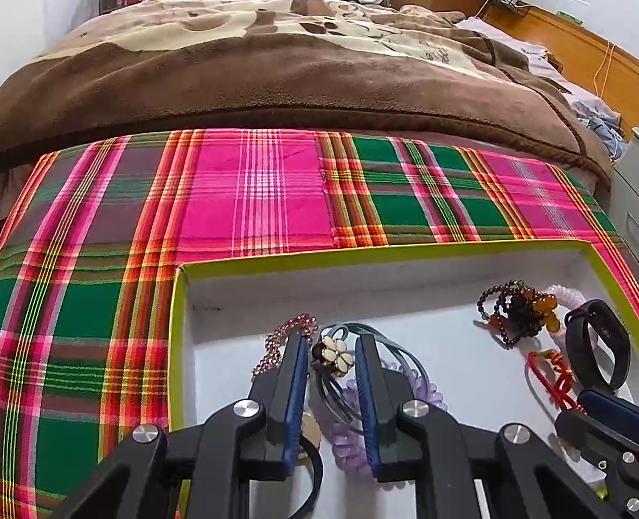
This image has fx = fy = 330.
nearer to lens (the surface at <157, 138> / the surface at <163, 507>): surface at <163, 507>
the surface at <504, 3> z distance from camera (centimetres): 131.0
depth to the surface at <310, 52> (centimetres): 60.3
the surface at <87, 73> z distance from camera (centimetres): 42.7
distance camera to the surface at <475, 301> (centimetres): 18.2
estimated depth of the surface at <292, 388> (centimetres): 9.0
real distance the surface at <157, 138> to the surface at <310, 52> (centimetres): 50.2
